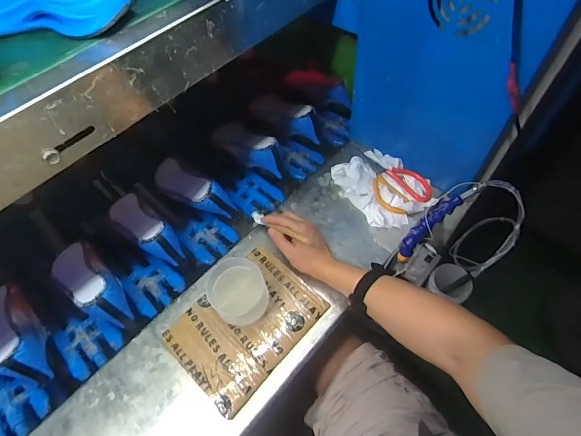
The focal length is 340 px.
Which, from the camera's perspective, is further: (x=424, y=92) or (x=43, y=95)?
(x=424, y=92)

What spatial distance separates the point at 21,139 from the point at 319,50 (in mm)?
626

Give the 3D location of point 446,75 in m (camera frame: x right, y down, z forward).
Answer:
(0.258, -0.235, 0.569)

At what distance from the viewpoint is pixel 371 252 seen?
2.129 ft

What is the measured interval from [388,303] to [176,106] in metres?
0.806

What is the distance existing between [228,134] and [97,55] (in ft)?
1.533

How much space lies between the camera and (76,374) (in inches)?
23.65

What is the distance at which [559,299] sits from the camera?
1.420 metres

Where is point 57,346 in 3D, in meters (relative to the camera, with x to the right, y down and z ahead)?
(-0.423, 0.234, 0.626)

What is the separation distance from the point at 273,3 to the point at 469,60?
0.992 feet

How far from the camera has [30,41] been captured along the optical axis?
1.292 feet

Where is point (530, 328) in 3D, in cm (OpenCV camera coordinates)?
(109.1, 50.5, 157.0)

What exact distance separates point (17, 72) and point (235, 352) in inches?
18.07

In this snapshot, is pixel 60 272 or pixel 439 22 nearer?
pixel 439 22

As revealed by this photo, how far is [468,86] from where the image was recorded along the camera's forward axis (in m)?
0.545

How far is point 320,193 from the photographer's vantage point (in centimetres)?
74.4

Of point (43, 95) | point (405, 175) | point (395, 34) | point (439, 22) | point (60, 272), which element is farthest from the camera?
point (405, 175)

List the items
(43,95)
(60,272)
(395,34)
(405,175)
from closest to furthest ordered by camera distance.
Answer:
(43,95) < (395,34) < (60,272) < (405,175)

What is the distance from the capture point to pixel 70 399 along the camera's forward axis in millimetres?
546

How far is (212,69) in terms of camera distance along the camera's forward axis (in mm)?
464

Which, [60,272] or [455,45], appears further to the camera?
[60,272]

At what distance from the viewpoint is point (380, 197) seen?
27.64 inches

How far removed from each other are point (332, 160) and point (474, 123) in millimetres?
324
